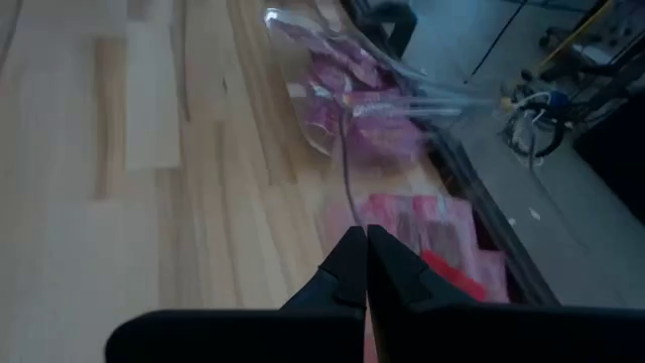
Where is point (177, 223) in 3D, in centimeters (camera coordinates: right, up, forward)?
(-11.3, -3.0, 25.0)

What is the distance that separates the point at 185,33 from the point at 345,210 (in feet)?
0.914

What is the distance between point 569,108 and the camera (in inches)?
81.61

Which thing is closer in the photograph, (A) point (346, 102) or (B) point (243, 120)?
(B) point (243, 120)

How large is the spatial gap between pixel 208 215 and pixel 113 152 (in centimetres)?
9.7

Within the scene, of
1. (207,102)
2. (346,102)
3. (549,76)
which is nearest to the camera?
(207,102)

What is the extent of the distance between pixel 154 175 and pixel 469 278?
0.271 m

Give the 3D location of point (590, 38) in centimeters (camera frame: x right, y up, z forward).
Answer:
(225.1, 123.2, 276.4)

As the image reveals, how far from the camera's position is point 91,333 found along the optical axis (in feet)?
0.649

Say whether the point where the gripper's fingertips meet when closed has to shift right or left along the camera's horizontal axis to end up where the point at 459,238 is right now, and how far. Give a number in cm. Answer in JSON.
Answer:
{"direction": "right", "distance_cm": 11.4}

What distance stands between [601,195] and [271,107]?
2.135 m

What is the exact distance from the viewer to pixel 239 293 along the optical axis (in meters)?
0.233

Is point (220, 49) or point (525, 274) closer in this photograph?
point (525, 274)

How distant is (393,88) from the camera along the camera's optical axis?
402 millimetres

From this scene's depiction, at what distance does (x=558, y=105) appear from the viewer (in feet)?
6.375

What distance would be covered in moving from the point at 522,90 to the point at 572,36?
105.5cm

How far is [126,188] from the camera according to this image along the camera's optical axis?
0.255m

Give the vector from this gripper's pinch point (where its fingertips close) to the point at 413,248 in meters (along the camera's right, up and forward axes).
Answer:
(0.067, -0.038, 0.178)

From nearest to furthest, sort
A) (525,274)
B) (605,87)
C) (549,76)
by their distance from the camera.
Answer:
(525,274), (605,87), (549,76)

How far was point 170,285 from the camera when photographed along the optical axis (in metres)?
0.225

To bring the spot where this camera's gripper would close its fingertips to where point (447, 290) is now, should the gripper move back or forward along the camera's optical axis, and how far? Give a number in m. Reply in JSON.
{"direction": "back", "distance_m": 0.045}

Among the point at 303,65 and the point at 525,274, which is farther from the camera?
the point at 303,65

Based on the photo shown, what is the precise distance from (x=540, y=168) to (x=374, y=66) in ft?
5.752

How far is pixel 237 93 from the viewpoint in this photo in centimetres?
34.4

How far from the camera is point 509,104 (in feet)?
6.637

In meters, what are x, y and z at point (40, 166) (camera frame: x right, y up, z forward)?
(-0.216, 0.013, 0.247)

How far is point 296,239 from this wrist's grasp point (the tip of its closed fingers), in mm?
165
